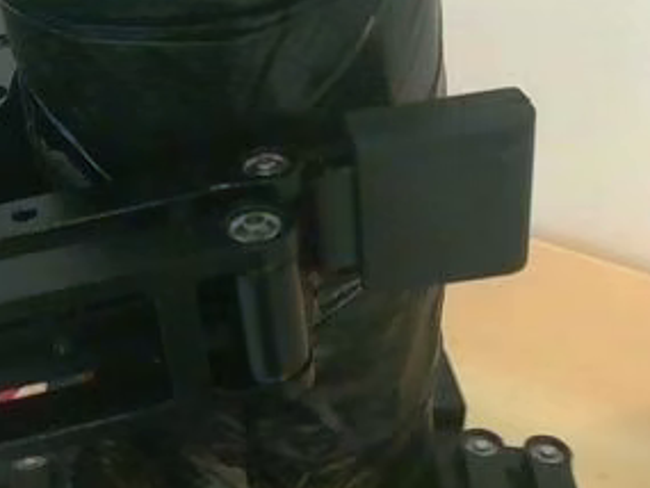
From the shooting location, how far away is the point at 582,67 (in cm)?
29.6

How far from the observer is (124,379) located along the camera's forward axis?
0.076m

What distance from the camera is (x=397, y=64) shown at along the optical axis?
8.3cm

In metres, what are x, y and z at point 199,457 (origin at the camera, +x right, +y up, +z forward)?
(-0.016, -0.027, 0.113)

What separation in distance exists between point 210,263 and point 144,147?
0.016 metres

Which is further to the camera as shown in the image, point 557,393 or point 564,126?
point 557,393

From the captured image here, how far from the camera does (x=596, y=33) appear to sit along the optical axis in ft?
0.939

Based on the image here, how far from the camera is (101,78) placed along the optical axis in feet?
0.248

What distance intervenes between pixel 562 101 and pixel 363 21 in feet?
0.797

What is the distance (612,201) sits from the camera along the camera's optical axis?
0.324m

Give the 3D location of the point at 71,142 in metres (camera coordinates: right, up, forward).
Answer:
(-0.023, 0.009, 0.080)

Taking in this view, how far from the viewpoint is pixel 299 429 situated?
0.107 metres

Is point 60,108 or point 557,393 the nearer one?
point 60,108

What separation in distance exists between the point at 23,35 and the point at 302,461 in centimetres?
6.2

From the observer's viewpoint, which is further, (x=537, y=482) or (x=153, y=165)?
(x=537, y=482)

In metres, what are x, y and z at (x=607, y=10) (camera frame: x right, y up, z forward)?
(0.084, 0.071, 0.280)

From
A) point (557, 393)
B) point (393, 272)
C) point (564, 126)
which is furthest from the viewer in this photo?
point (557, 393)

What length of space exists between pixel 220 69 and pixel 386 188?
0.70 inches

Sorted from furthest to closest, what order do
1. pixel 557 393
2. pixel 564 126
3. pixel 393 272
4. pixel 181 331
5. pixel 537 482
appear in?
pixel 557 393, pixel 564 126, pixel 537 482, pixel 393 272, pixel 181 331

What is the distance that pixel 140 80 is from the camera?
0.247 feet

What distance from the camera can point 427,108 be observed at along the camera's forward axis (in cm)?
7.9
